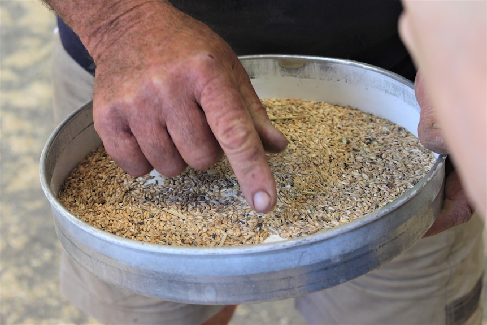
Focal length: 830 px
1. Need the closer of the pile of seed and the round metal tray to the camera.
That would be the round metal tray.
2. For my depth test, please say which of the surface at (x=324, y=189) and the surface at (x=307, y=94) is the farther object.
The surface at (x=307, y=94) is the more distant one.
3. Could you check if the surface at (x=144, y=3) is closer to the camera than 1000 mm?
yep
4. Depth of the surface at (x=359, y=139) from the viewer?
It's 737 mm away.
